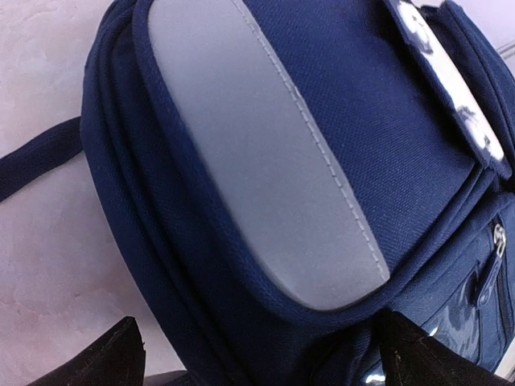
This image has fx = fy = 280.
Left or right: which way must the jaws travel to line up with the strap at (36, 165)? The strap at (36, 165)? left.
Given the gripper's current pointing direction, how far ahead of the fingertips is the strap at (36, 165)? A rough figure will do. I'd say 6 cm.
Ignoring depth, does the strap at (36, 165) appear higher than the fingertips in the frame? Yes.
